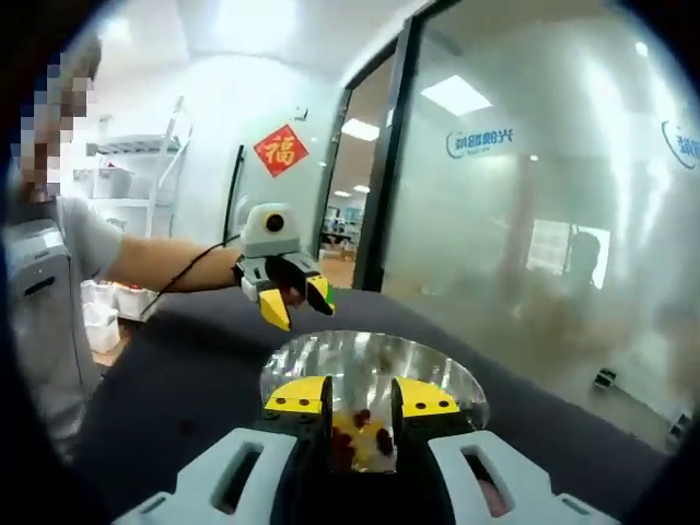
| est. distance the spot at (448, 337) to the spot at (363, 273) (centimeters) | 49 |
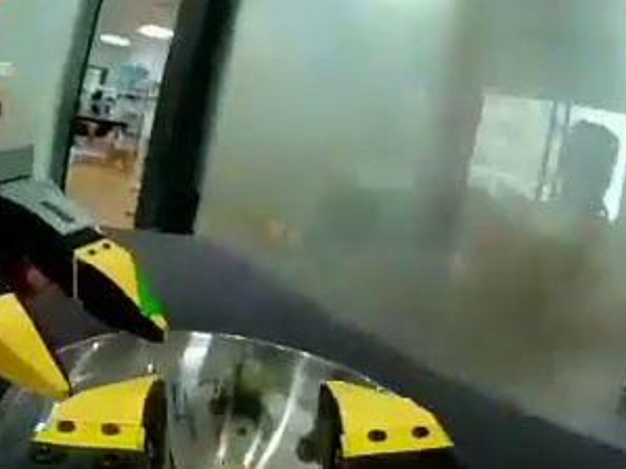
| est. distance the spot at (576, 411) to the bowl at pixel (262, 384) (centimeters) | 39 |
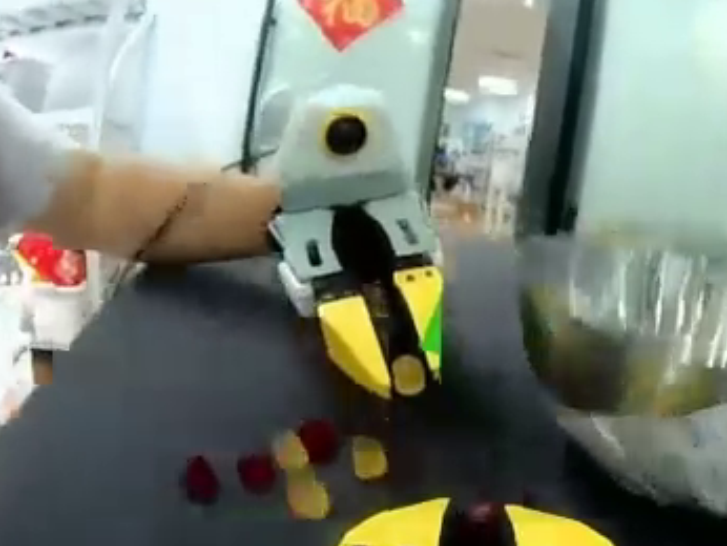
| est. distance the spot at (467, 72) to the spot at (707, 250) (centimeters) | 170 |
